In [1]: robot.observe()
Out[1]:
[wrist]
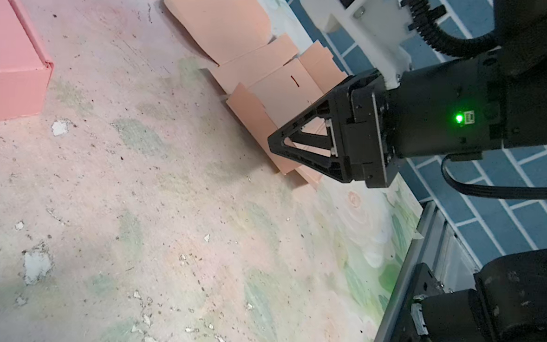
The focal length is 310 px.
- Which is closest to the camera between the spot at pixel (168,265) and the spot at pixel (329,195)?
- The spot at pixel (168,265) is closer to the camera.
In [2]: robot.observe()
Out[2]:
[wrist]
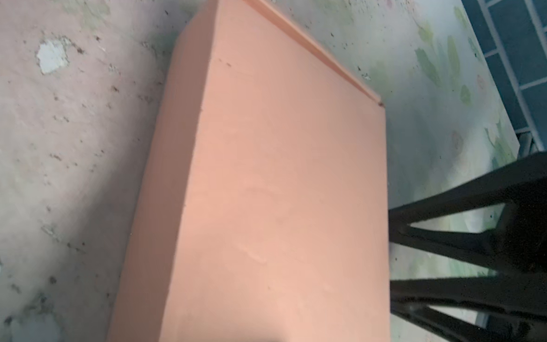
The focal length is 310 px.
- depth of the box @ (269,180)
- The camera is 4.4 inches from the box @ (269,180).
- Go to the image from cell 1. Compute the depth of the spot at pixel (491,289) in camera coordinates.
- 14.8 inches from the camera.
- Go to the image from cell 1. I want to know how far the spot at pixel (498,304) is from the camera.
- 14.3 inches, roughly.
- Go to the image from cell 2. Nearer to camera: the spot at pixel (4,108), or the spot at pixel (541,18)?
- The nearer one is the spot at pixel (4,108).
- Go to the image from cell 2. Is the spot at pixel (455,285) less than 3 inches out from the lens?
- nope
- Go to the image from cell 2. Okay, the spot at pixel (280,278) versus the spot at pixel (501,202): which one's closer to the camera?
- The spot at pixel (280,278) is closest.
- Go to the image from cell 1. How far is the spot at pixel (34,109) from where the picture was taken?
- I'd say 7.3 inches.
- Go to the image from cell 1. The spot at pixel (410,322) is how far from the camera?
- Looks like 16.1 inches.
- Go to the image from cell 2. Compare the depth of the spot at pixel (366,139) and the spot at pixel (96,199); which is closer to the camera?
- The spot at pixel (96,199), I think.
